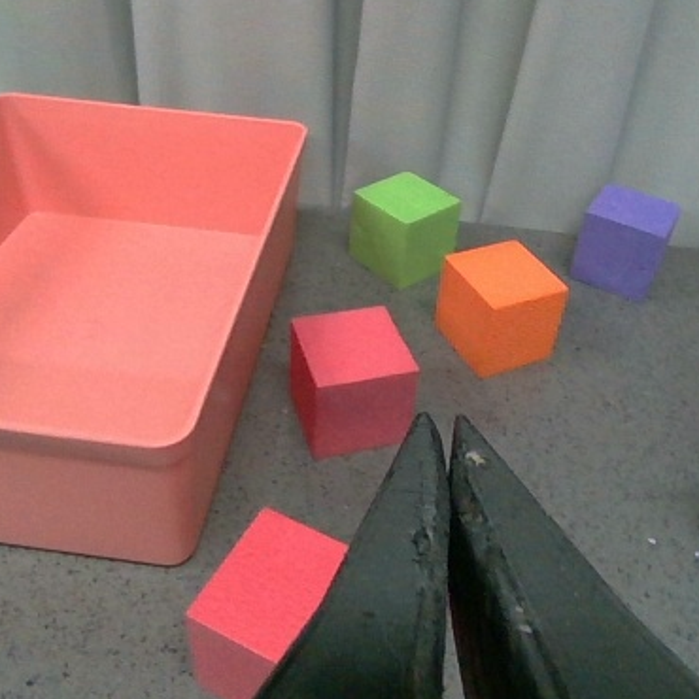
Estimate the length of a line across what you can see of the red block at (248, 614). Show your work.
Actual size ≈ 7.8 cm
Edge pixels: (200, 682), (309, 530)
Size in the image = sqrt((309 - 200)^2 + (682 - 530)^2) = 187 px
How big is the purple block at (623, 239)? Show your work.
Actual size ≈ 8.1 cm
Edge pixels: (606, 290), (640, 192)
Size in the image = sqrt((640 - 606)^2 + (290 - 192)^2) = 104 px
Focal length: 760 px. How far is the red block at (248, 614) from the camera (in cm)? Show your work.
Depth = focal length * actual size / size in the image = 760 * 7.8 / 187 = 31.7 cm
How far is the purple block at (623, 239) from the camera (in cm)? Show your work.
Depth = focal length * actual size / size in the image = 760 * 8.1 / 104 = 59.2 cm
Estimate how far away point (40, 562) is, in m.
0.370
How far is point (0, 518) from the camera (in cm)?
35.6
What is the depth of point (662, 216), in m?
0.575
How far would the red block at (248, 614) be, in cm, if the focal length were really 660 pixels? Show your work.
Depth = focal length * actual size / size in the image = 660 * 7.8 / 187 = 27.5 cm
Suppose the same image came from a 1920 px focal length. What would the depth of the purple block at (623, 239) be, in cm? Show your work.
Depth = focal length * actual size / size in the image = 1920 * 8.1 / 104 = 149.5 cm
